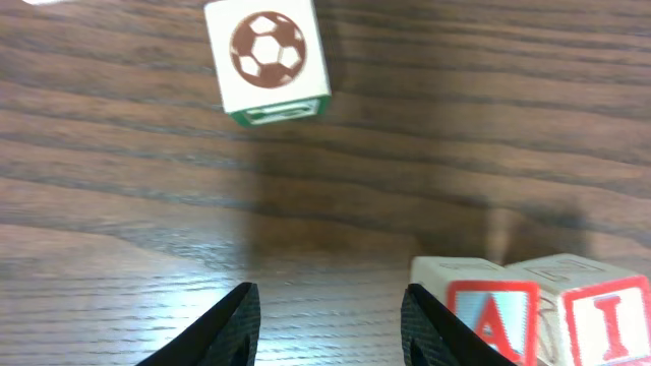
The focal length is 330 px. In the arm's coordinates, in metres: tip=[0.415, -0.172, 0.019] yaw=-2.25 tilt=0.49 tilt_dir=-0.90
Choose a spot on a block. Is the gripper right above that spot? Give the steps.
Block: pixel (593, 325)
Spot straight below the gripper: (316, 275)
Error right in the image ≈ 0.082 m
Error up in the image ≈ -0.009 m
Image right, in the arm's axes = (cos(yaw), sin(yaw)) = (cos(-2.25), sin(-2.25)) = (-0.628, -0.778)
Image up, in the arm's axes = (-sin(yaw), cos(yaw)) = (0.778, -0.628)
Move = error right * image right + error up * image up = 0.082 * (-0.628, -0.778) + (-0.009) * (0.778, -0.628) = (-0.058, -0.058) m
Goal = tip + move = (0.415, -0.172) + (-0.058, -0.058) = (0.357, -0.230) m
Distance to move = sqrt((-0.058)^2 + (-0.058)^2) = 0.082 m
Lined up (within 0.02 m)? 0.082 >= 0.02, so no
